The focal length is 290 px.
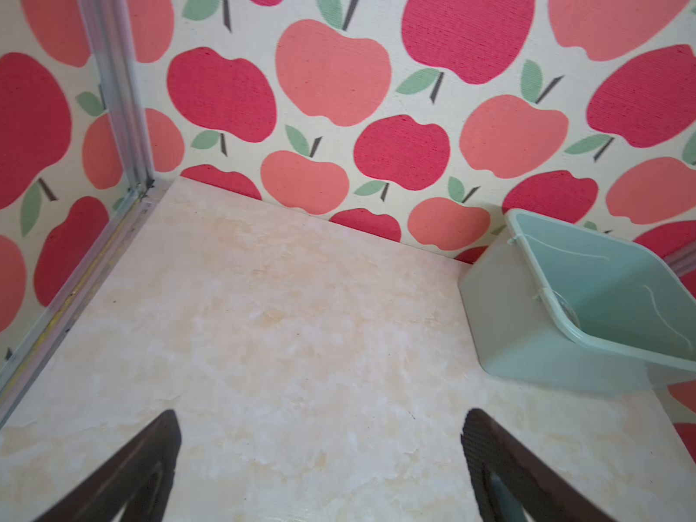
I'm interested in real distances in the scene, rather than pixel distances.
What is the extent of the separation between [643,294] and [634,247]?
0.301 feet

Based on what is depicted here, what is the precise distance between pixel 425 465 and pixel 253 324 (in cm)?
32.3

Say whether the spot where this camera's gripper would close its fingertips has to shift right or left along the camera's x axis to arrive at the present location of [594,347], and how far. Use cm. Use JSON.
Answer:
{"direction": "right", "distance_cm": 33.3}

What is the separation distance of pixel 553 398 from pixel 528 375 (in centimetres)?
8.3

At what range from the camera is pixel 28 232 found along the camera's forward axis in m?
0.351

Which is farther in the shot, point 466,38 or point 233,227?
point 233,227

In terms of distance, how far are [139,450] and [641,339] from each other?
2.772 ft

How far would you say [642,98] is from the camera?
513 mm

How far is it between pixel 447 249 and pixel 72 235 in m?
0.761

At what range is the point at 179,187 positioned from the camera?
577 millimetres

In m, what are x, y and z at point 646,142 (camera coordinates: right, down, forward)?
(0.529, -0.198, 0.566)

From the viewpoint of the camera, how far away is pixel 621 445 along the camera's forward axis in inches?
22.93

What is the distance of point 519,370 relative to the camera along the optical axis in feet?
1.795

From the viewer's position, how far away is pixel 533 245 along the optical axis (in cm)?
63.0

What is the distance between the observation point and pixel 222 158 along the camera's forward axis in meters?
0.569

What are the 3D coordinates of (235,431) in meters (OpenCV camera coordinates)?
(-0.150, 0.210, 0.376)

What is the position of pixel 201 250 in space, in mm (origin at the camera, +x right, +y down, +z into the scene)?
(-269, -19, 511)

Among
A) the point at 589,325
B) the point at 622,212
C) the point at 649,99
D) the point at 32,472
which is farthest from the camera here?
the point at 589,325

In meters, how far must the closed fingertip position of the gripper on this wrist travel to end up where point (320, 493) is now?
0.361

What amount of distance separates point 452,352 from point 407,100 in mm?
434

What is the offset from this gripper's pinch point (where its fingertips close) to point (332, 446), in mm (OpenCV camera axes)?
(-14, 191, 315)

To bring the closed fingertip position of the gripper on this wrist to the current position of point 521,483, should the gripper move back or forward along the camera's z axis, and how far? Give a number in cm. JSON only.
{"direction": "back", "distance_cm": 2.1}

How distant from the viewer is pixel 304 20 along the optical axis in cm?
41.5

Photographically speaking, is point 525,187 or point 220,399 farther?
point 525,187

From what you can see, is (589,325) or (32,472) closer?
(32,472)

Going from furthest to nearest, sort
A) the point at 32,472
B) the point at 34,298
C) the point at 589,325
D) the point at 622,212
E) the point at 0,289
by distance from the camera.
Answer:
the point at 589,325
the point at 622,212
the point at 34,298
the point at 0,289
the point at 32,472

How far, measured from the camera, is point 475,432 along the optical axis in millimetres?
93
